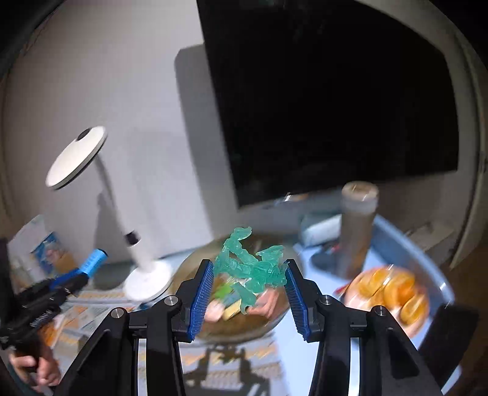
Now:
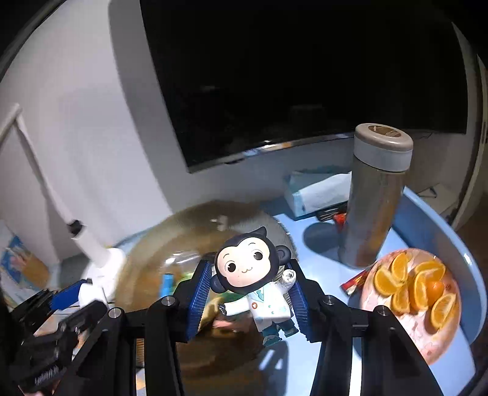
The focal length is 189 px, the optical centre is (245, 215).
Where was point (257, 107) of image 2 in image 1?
[285, 172]
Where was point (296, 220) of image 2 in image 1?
[307, 247]
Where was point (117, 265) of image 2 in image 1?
[162, 273]
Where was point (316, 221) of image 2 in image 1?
[321, 248]
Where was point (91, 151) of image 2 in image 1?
[155, 181]
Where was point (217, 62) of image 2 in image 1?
[263, 141]
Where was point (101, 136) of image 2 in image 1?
[166, 172]
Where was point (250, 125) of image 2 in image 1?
[280, 183]
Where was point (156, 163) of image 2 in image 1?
[208, 199]
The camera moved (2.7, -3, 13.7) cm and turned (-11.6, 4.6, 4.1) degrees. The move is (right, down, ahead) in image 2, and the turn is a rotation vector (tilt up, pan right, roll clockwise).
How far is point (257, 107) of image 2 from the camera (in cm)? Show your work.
Same point in image 1: (285, 172)
Lens distortion: too large to triangulate
Depth by eye: about 19.4 cm
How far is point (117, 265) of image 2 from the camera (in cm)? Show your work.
Same point in image 1: (162, 273)
Lens distortion: too large to triangulate
Depth by eye: about 32.8 cm
